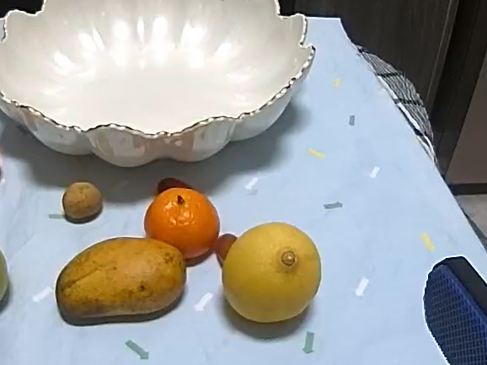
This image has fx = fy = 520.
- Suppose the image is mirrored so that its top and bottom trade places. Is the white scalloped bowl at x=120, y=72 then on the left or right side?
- left
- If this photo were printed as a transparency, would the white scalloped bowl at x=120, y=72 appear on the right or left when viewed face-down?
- right
